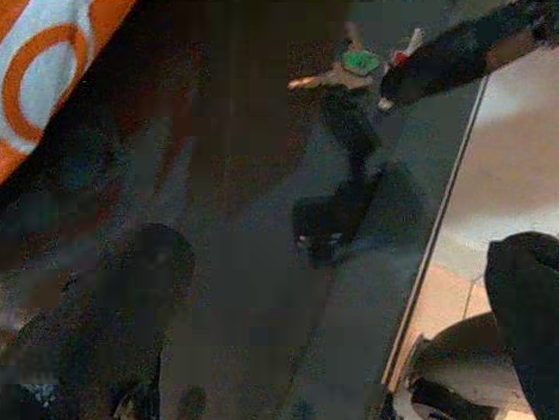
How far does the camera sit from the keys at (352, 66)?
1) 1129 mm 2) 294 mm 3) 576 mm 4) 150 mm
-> 2
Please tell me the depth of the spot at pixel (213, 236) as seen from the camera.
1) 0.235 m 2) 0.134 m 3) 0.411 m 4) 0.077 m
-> 1
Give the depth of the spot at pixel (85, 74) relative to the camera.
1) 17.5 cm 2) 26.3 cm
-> 2
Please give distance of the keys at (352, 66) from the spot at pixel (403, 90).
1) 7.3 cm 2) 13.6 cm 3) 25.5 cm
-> 1
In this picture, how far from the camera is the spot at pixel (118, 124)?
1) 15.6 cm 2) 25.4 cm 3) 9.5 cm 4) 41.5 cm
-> 2
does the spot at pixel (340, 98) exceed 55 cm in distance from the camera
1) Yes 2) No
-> 2
